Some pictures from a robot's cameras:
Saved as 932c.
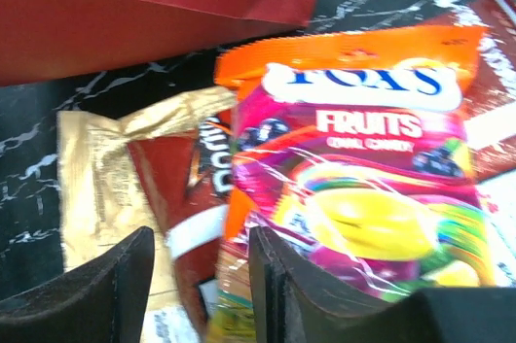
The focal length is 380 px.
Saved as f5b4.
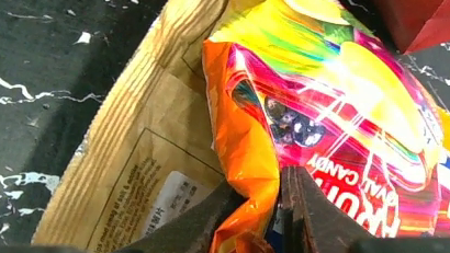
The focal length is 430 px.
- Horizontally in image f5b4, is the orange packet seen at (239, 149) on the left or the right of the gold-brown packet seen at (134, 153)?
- Right
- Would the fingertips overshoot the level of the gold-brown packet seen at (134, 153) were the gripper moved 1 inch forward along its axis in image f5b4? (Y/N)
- Y
